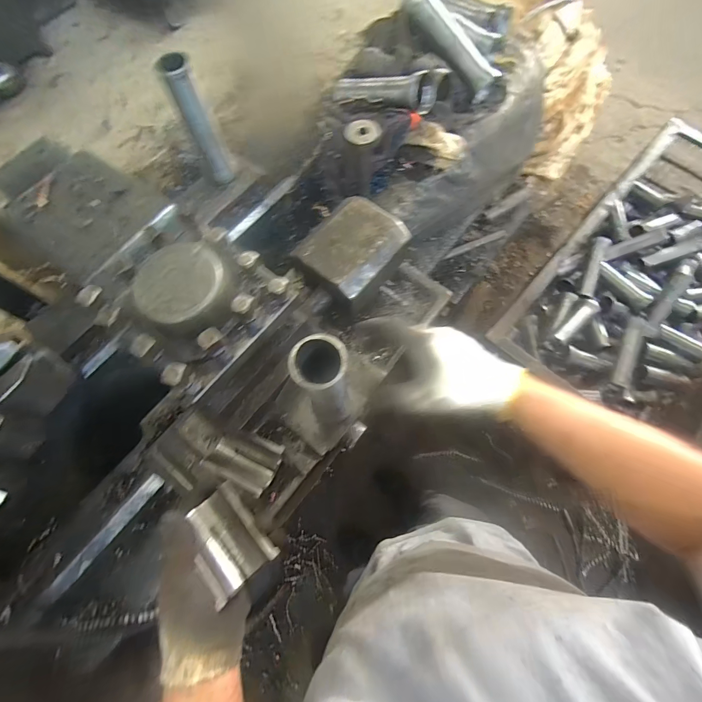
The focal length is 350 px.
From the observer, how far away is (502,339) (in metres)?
0.84

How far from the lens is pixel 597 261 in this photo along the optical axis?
3.287ft

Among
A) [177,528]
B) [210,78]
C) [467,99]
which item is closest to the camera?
[177,528]

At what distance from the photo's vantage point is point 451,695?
0.660 feet

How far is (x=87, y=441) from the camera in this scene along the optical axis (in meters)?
0.62

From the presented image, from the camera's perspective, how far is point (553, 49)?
1095 mm

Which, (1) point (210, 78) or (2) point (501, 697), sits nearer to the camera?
(2) point (501, 697)

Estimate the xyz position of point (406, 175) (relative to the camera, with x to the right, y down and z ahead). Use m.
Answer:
(0.103, -0.329, 0.660)

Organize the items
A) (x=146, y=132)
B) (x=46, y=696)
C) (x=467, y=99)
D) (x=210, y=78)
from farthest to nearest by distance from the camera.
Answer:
(x=210, y=78) > (x=146, y=132) > (x=467, y=99) > (x=46, y=696)

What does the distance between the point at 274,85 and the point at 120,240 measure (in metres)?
1.83

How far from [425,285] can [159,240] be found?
1.240ft

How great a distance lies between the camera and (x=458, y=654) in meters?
0.22

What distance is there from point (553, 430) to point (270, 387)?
318mm

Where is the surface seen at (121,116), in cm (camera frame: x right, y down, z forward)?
(-122.4, -125.6, 188.8)

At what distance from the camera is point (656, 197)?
1136 mm

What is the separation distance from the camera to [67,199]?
0.57 meters

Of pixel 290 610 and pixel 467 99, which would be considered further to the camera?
pixel 290 610

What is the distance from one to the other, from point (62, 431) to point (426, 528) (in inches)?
24.52

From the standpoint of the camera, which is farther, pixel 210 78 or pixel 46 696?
pixel 210 78

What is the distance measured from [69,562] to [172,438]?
0.20 m

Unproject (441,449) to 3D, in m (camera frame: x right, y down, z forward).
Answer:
(0.347, 0.381, 1.361)

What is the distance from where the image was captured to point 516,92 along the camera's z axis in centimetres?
70.3

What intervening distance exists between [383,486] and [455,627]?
1.14 m
